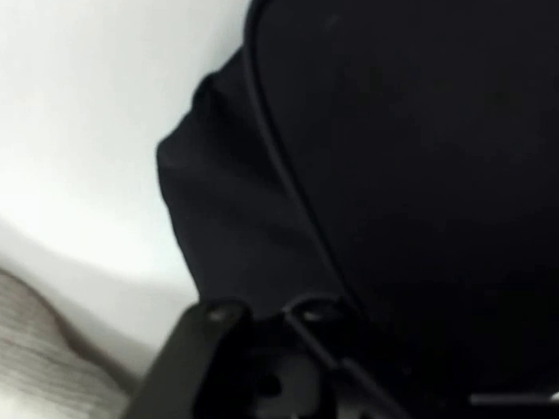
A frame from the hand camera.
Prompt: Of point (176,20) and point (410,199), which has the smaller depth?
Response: Point (410,199)

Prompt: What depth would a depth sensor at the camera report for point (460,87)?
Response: Approx. 12.4 centimeters

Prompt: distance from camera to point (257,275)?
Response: Approx. 17.1 centimeters

